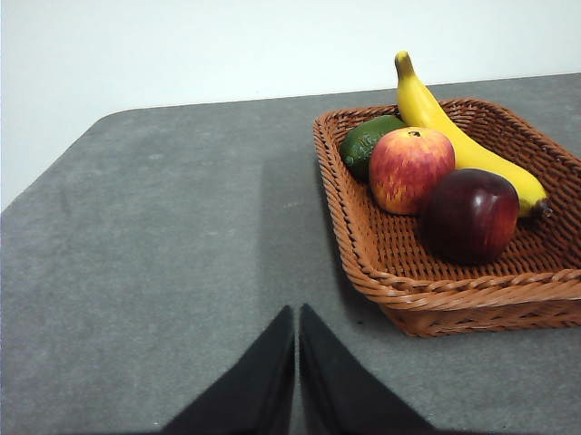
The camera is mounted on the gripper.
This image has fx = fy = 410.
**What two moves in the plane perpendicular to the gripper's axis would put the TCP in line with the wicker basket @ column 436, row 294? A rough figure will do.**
Go 69 mm to the right and 38 mm down.

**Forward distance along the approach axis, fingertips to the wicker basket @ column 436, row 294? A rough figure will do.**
Estimated 76 mm.

